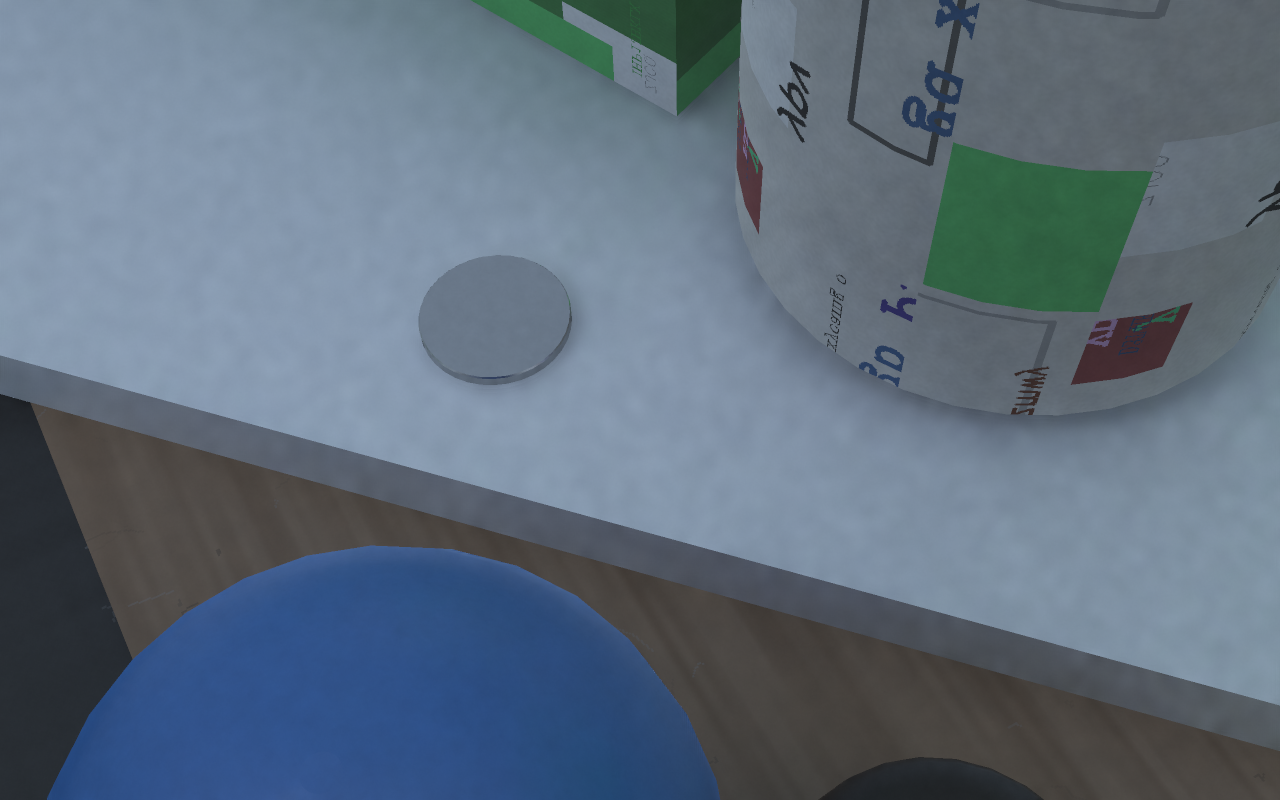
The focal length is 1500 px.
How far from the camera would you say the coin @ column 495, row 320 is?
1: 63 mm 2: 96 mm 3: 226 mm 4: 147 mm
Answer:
3
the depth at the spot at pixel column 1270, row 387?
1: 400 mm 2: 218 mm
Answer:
2
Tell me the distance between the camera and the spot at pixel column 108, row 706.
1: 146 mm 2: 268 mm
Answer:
1
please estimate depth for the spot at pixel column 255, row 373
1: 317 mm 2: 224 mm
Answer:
2
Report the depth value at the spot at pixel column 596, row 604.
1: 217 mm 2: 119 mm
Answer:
1
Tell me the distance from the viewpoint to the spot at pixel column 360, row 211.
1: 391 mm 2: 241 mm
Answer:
2
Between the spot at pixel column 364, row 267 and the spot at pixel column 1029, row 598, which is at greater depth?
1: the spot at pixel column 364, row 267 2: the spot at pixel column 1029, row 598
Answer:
1
